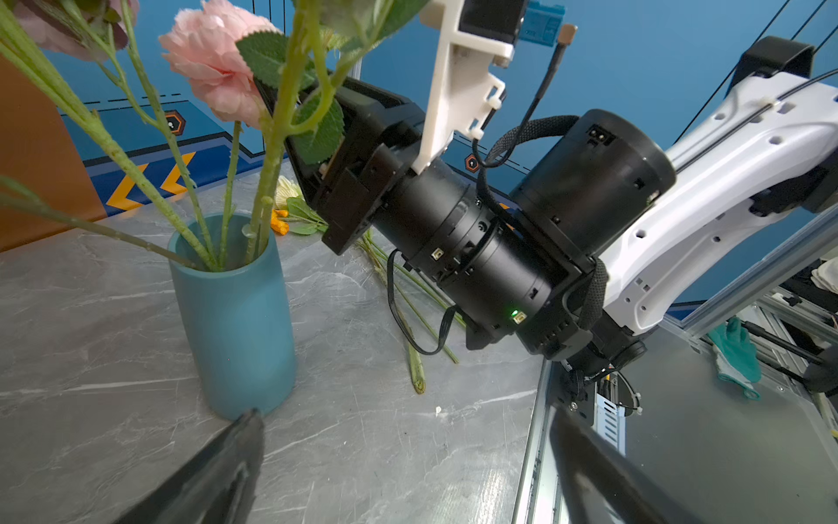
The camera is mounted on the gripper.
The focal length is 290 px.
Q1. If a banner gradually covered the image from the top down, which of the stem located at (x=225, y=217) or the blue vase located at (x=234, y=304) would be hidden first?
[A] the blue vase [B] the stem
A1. [B]

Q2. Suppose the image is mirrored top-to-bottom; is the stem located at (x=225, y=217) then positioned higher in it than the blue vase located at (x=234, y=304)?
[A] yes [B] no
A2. [B]

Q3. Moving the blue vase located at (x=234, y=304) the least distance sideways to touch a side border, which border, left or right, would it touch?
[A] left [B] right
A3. [A]

